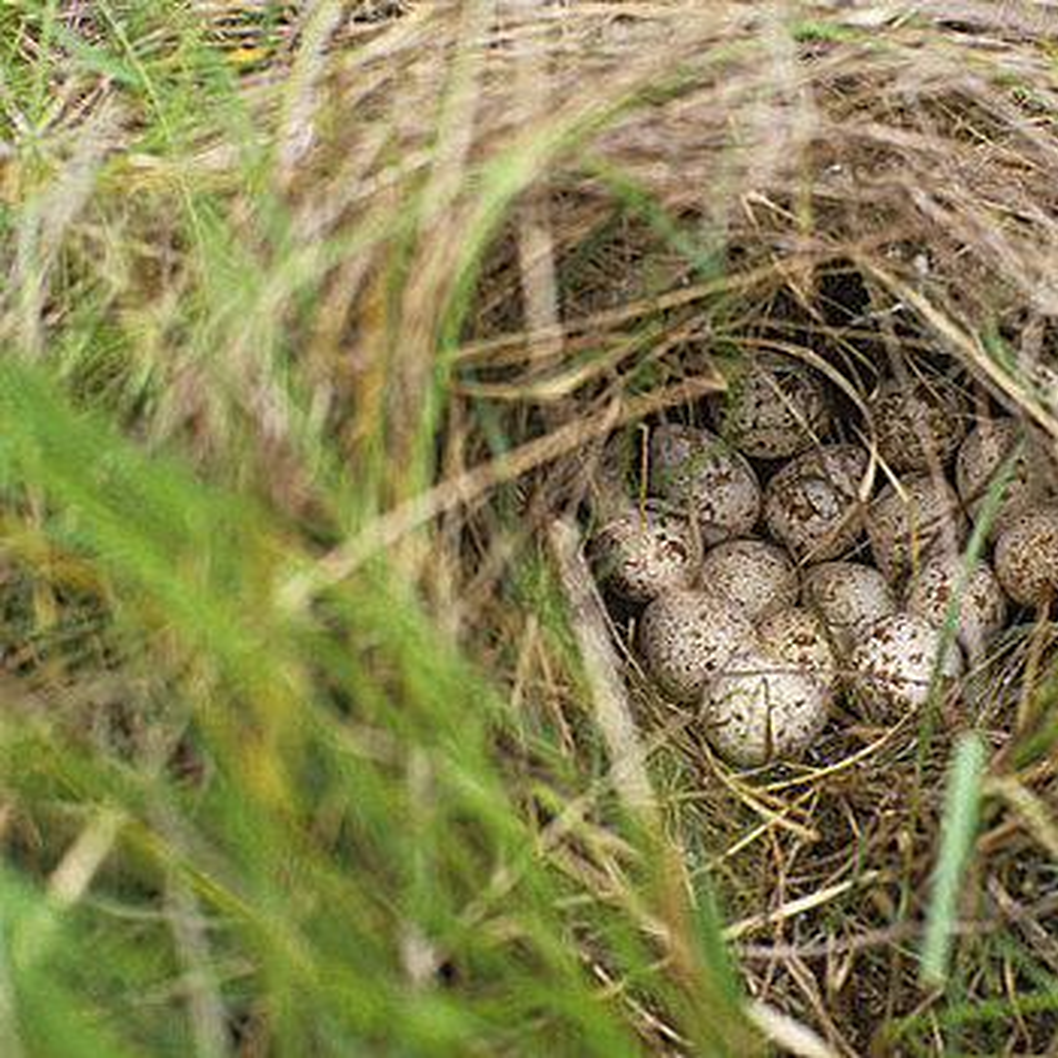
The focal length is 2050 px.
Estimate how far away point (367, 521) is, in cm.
33.2
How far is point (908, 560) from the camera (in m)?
0.47
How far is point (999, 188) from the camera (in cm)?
40.0
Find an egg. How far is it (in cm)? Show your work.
Location: (763, 708)
Endpoints: (699, 720), (829, 699)
Span in pixels = sqrt((829 - 699)^2 + (720 - 699)^2) = 132 px
Real span ≈ 2.8 cm
Depth = focal length * real span / span in pixels = 2050 * 2.8 / 132 = 43.5 cm
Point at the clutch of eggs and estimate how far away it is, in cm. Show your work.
Location: (832, 554)
Endpoints: (615, 597), (1056, 494)
Span in pixels = sqrt((1056 - 615)^2 + (597 - 494)^2) = 453 px
Real span ≈ 10.1 cm
Depth = focal length * real span / span in pixels = 2050 * 10.1 / 453 = 45.7 cm
